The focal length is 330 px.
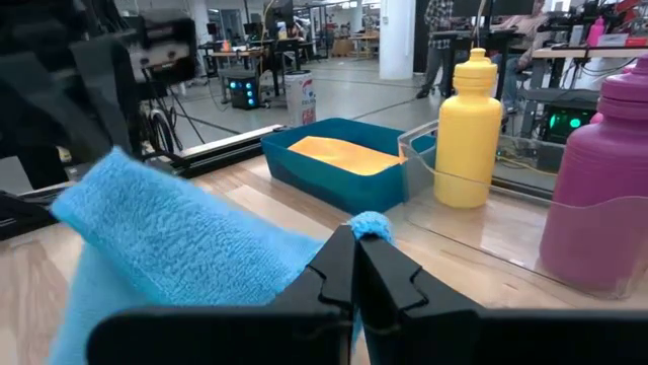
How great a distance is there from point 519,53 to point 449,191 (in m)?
3.375

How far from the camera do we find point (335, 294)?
0.207 ft

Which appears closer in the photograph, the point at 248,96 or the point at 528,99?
the point at 528,99

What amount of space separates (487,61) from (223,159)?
47.3cm

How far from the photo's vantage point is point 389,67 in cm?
548.3

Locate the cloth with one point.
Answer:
[372,225]

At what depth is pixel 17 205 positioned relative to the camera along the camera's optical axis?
0.447 metres

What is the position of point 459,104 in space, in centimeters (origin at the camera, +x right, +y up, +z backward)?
(16.4, 9.5, -39.7)

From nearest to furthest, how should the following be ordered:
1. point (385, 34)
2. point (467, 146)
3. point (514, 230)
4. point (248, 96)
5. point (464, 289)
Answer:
point (464, 289)
point (514, 230)
point (467, 146)
point (248, 96)
point (385, 34)

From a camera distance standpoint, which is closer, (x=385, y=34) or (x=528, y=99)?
(x=528, y=99)

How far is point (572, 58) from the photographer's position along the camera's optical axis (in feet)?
8.392

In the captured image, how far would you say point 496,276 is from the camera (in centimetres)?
32.2

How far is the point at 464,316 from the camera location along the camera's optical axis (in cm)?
3.9

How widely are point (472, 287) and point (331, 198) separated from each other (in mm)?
217

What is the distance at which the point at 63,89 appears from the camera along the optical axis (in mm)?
182

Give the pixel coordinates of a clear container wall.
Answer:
(425, 163)

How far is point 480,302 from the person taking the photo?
0.965 feet

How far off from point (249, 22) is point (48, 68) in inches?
207.13

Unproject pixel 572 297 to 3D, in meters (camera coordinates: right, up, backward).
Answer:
(0.223, -0.102, -0.293)
